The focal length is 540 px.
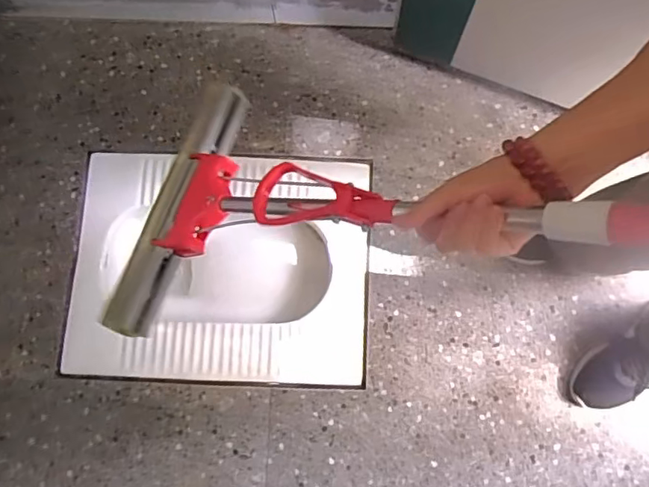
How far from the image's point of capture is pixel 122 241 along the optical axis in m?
1.071

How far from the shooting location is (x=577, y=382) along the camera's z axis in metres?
0.979

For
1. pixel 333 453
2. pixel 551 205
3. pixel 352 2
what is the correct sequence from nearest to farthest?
pixel 551 205 → pixel 333 453 → pixel 352 2

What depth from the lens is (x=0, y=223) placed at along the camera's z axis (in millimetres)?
1069

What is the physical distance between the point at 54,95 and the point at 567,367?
116.1 centimetres

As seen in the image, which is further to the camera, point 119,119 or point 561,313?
point 119,119

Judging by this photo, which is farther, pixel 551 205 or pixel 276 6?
pixel 276 6

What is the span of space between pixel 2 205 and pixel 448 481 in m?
0.994

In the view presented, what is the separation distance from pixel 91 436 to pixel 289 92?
0.763 meters

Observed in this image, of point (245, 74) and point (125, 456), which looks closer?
point (125, 456)

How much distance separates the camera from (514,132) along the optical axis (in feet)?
3.601

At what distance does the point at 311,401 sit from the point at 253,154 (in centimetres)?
49.7

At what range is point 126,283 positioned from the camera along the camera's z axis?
2.434 feet

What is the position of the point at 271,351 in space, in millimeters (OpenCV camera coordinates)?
(-99, 201, 1009)

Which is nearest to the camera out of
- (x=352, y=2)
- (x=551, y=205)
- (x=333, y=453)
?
(x=551, y=205)

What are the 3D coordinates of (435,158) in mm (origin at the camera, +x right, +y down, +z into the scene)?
(222, -170, 1088)

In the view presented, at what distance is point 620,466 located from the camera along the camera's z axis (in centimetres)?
95.7

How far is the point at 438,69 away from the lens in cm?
111.8

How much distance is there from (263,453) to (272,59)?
2.572 ft

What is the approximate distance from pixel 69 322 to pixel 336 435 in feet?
1.800

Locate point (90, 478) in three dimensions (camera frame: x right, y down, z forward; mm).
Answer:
(-418, 420, 969)

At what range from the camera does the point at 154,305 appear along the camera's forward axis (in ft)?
2.423

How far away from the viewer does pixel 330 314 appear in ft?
3.345
